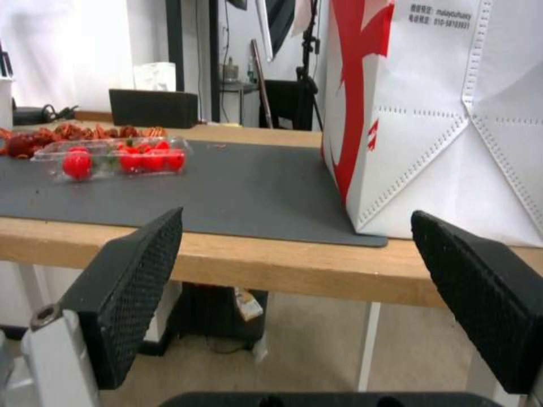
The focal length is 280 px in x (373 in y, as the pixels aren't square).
The photo places the tray near 113,157 at a depth of 39.5 centimeters.
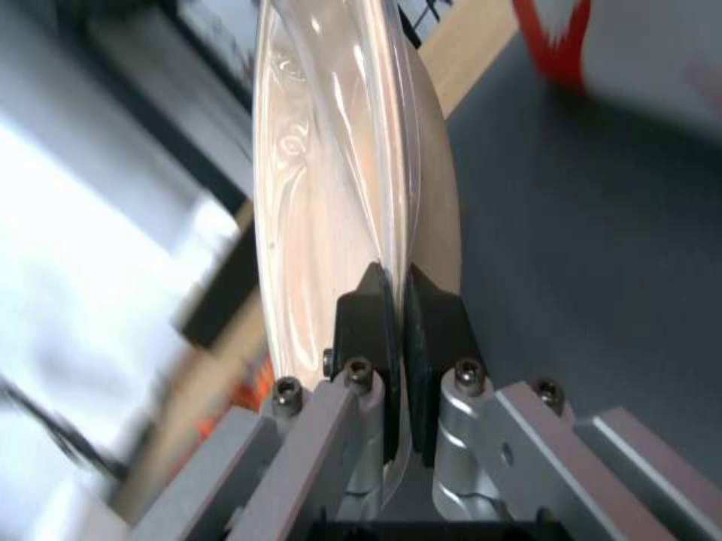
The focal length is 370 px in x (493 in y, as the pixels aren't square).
The photo places pixel 484,406 at a depth of 8.5 centimeters.
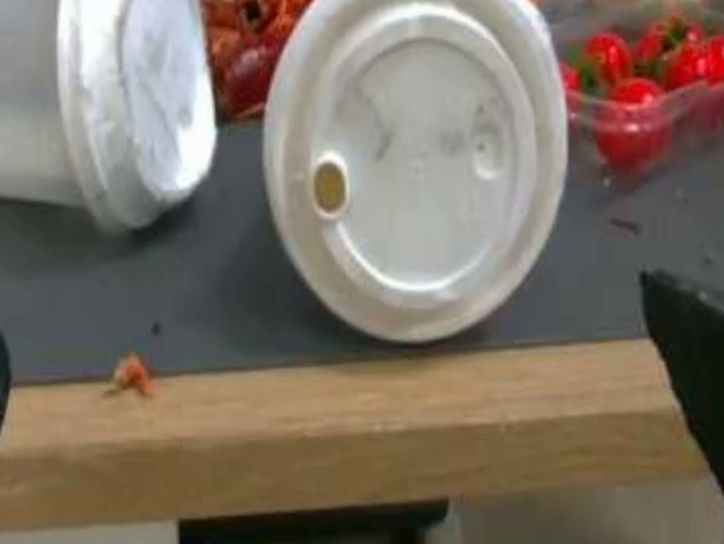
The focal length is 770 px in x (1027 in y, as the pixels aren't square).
The photo places the cups near 416,143 at a depth of 22.0 centimeters.
